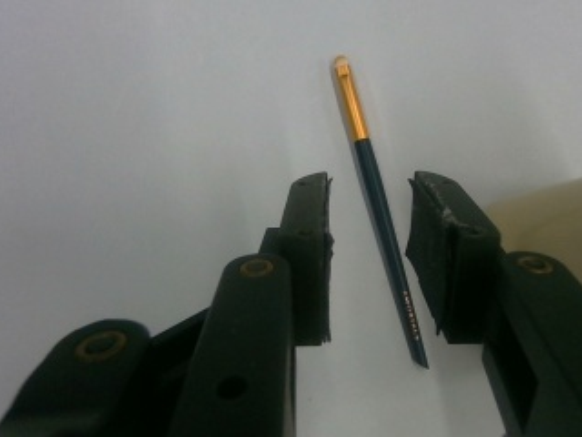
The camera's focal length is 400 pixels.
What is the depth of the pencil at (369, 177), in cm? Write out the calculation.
True size ≈ 14.9 cm
Edge pixels: (336, 57), (421, 364)
Size in pixels = √((421 − 336)² + (364 − 57)²) = 319 px
Distance from the camera = focal length × true size / size in pixels = 400 × 14.9 / 319 = 18.7 cm
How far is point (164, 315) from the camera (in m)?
0.161
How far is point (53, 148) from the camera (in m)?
0.157
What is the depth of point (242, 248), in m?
0.171
